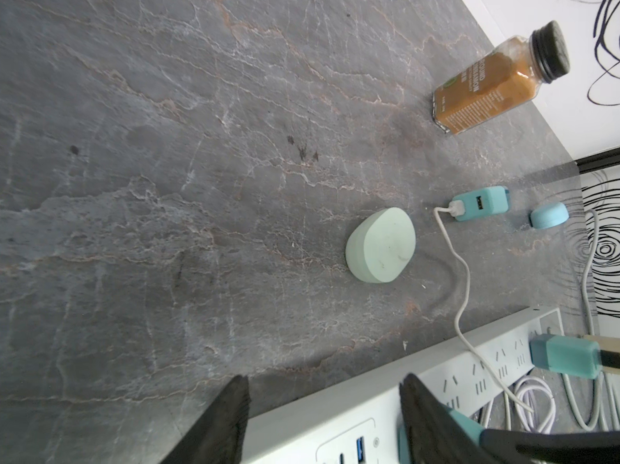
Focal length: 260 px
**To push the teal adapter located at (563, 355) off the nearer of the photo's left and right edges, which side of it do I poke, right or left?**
Left

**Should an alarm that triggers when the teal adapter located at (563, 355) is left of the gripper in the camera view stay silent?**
Yes

